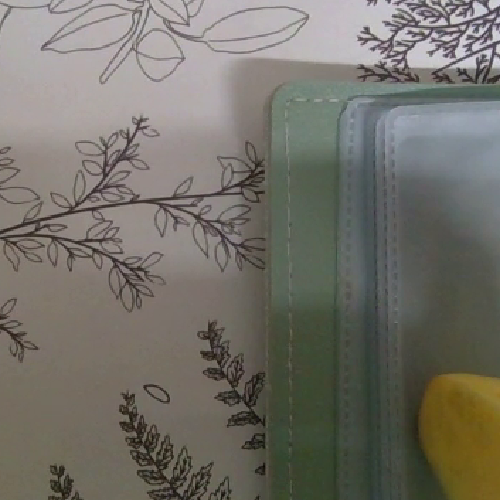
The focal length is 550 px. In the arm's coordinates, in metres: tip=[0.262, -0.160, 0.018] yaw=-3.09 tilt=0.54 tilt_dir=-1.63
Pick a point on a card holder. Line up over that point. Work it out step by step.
Card holder: at (303, 325)
Where the gripper would land: (189, 387)
Offset right in the image ≈ 0.022 m
Offset up in the image ≈ 0.011 m
Image right, in the arm's axes = (cos(yaw), sin(yaw)) = (cos(-3.09), sin(-3.09)) = (-0.999, -0.052)
Image up, in the arm's axes = (-sin(yaw), cos(yaw)) = (0.052, -0.999)
Move = offset right · image right + offset up · image up = 0.022 · (-0.999, -0.052) + 0.011 · (0.052, -0.999) = (-0.021, -0.012) m
Goal = tip + move = (0.262, -0.160) + (-0.021, -0.012) = (0.241, -0.172) m
Length of the move = √((-0.021)² + (-0.012)²) = 0.024 m
Lined up before the move (within 0.02 m)? 0.024 ≥ 0.02, so no
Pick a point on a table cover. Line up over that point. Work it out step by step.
Table cover: at (9, 68)
Where the gripper would land: (189, 387)
Offset right in the image ≈ -0.032 m
Offset up in the image ≈ 0.059 m
Image right, in the arm's axes = (cos(yaw), sin(yaw)) = (cos(-3.09), sin(-3.09)) = (-0.999, -0.052)
Image up, in the arm's axes = (-sin(yaw), cos(yaw)) = (0.052, -0.999)
Move = offset right · image right + offset up · image up = -0.032 · (-0.999, -0.052) + 0.059 · (0.052, -0.999) = (0.035, -0.057) m
Goal = tip + move = (0.262, -0.160) + (0.035, -0.057) = (0.297, -0.217) m
Length of the move = √(0.035² + (-0.057)²) = 0.067 m
Lined up before the move (within 0.02 m)? 0.067 ≥ 0.02, so no
